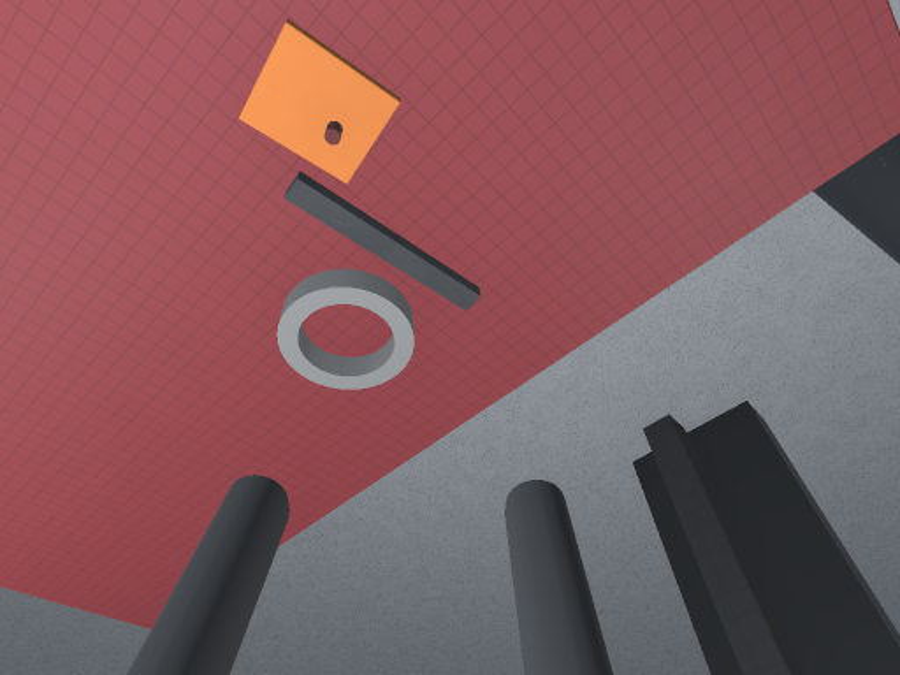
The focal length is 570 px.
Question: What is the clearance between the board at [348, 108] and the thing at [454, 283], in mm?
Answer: 13

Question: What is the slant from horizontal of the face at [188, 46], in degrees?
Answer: 0

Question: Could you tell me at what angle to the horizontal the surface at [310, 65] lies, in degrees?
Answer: 0

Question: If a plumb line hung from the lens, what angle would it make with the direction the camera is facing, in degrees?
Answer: 41

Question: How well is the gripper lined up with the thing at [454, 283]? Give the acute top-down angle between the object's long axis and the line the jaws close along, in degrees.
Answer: 38

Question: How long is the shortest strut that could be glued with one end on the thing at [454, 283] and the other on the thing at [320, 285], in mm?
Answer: 21

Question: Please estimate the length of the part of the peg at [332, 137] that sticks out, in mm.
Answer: 14

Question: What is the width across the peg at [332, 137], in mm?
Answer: 10

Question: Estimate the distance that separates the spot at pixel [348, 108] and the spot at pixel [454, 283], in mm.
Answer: 147

